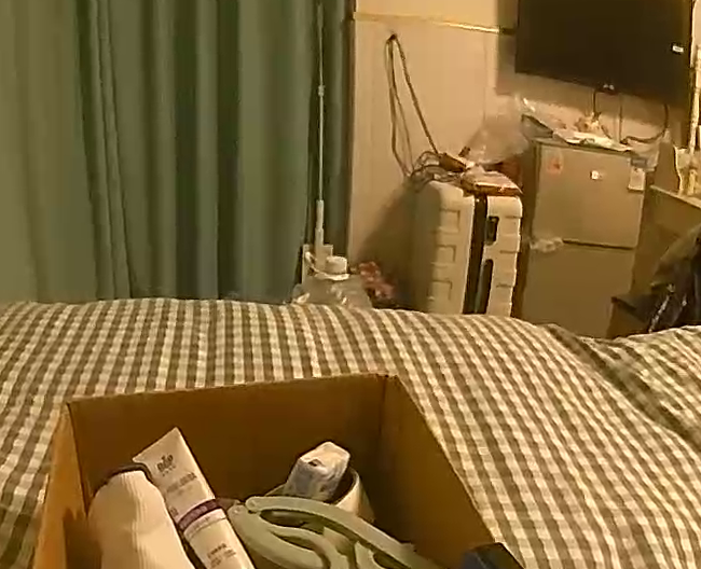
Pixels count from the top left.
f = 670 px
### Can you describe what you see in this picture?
An open box holding a white tube, a pale green plastic item and other small things is in front of a checkered bed cover, with green curtains, a white suitcase, a small fridge and a wall-mounted screen in the background.

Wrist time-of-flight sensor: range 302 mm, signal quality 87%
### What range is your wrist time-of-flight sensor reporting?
302 mm

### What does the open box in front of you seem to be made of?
Brown cardboard

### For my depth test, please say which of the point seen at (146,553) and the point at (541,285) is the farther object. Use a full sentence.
Measured from the camera, the farther of the point seen at (146,553) and the point at (541,285) is the point at (541,285).

